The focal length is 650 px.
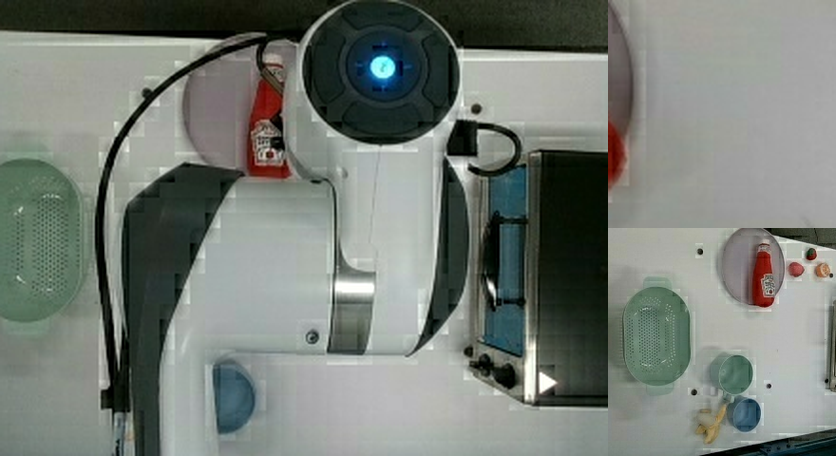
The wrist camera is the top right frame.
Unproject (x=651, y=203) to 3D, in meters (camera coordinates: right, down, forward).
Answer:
(-0.054, 0.069, 0.492)

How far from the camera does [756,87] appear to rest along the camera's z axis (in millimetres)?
511

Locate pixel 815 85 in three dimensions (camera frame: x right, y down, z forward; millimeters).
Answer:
(73, -22, 521)

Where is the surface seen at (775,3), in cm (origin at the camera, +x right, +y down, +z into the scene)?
(4.1, -8.5, 51.8)

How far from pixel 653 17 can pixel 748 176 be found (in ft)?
0.468

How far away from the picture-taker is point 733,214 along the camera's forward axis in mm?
500

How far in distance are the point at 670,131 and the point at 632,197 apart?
2.29 inches

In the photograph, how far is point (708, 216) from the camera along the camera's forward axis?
497mm

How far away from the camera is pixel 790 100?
1.690 feet

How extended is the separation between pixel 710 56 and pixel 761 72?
0.136ft

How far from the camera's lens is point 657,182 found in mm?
493

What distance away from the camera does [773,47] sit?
515 millimetres

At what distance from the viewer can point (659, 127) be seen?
0.498 m

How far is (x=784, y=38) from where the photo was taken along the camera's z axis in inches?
20.35

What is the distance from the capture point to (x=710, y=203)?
1.634 ft
